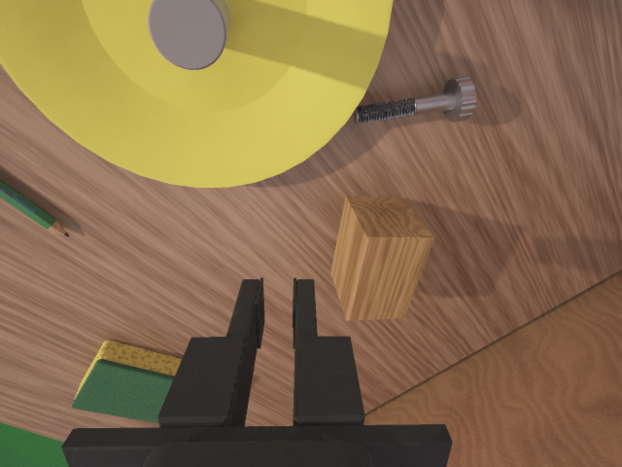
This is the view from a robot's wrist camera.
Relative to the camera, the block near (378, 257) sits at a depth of 25 cm.
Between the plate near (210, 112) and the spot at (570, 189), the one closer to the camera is the plate near (210, 112).
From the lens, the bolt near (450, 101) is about 24 cm away.
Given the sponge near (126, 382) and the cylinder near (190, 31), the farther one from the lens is the sponge.
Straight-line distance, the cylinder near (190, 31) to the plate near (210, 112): 10 cm.
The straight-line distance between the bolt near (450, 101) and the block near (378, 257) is 12 cm.
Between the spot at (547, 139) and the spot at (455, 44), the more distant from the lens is the spot at (547, 139).
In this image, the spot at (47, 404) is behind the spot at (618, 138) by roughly 6 cm.
